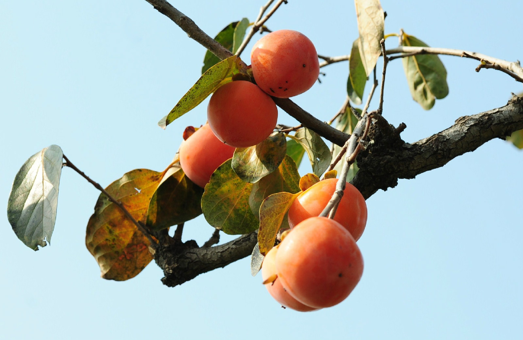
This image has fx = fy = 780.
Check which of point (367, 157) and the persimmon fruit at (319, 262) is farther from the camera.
point (367, 157)
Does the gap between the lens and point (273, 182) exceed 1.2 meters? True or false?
false
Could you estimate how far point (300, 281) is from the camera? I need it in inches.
around 23.7 inches
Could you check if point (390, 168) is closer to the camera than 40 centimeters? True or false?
false
